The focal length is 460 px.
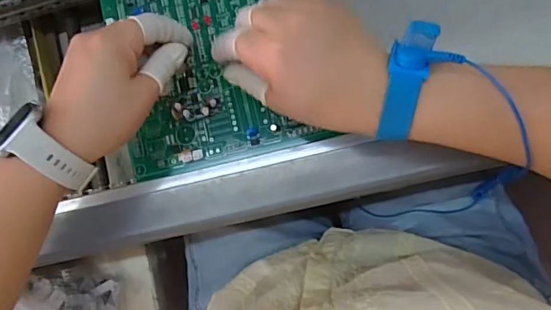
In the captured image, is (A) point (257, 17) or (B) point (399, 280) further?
(B) point (399, 280)

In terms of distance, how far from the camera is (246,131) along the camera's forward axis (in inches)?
14.83

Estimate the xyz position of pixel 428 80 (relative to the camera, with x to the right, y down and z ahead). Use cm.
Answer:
(9.0, -4.4, 28.1)

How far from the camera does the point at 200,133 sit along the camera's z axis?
379 mm

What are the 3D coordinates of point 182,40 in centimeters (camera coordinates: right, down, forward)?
(-6.7, -8.1, 32.6)

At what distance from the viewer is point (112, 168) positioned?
18.42 inches

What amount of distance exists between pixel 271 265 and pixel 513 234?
250 mm

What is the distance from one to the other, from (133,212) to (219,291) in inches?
7.09

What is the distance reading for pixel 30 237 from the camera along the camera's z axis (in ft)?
0.959

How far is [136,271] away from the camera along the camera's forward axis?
59.7cm

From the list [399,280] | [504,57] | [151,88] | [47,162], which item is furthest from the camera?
[504,57]

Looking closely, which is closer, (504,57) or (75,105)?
(75,105)

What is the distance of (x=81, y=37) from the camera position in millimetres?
293

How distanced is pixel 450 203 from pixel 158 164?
0.312 metres

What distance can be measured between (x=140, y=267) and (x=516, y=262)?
1.423ft

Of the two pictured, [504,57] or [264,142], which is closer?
[264,142]

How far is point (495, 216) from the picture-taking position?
507 millimetres

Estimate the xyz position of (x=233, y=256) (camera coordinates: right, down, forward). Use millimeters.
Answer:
(-49, 115, 525)

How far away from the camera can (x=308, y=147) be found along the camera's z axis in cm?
36.4

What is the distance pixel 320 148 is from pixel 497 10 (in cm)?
25.9

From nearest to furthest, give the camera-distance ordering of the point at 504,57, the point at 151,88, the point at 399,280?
1. the point at 151,88
2. the point at 399,280
3. the point at 504,57

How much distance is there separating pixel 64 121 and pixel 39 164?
2.9 cm

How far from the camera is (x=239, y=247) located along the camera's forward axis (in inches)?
20.65
